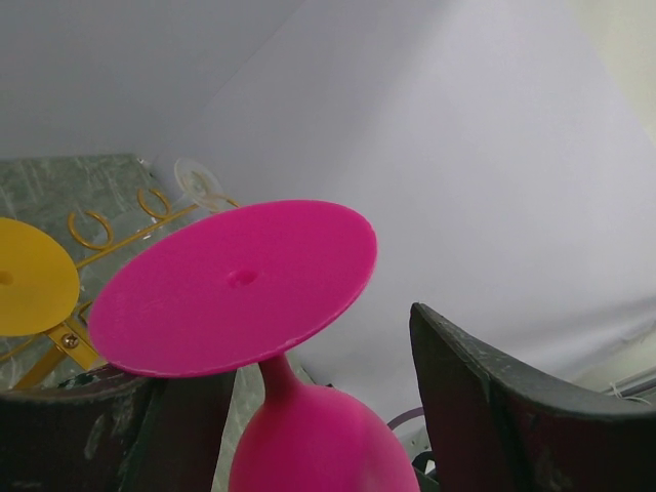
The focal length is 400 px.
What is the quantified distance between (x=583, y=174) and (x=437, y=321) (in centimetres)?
81.0

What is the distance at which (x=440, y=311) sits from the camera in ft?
2.95

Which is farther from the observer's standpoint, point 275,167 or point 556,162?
point 275,167

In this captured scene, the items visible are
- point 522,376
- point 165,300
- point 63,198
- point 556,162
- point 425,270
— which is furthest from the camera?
point 425,270

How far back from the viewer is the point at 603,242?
0.78 meters

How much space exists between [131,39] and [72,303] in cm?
53.1

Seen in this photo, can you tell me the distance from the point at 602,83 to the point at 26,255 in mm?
884

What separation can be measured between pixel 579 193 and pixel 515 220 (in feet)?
0.41

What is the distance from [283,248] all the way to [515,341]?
900 mm

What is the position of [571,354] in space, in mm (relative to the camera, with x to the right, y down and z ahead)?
(524, 226, 852)

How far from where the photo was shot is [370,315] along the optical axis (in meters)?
0.94

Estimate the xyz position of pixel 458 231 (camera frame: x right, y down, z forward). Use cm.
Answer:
(27.8, -3.7, 84.4)

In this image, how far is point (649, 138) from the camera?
2.366 feet

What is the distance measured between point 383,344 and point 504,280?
31.0cm

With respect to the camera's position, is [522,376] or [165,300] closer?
[522,376]

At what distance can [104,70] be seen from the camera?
0.63 meters

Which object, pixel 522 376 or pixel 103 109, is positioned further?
pixel 103 109

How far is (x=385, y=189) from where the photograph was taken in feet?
2.82

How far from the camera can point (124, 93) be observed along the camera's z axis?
0.71 meters

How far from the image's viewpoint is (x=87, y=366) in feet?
0.78

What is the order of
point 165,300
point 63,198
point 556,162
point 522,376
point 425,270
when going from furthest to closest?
point 425,270
point 556,162
point 63,198
point 165,300
point 522,376

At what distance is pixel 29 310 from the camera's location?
0.730 ft

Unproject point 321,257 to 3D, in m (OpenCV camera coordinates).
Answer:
(-0.001, 0.002, 0.102)
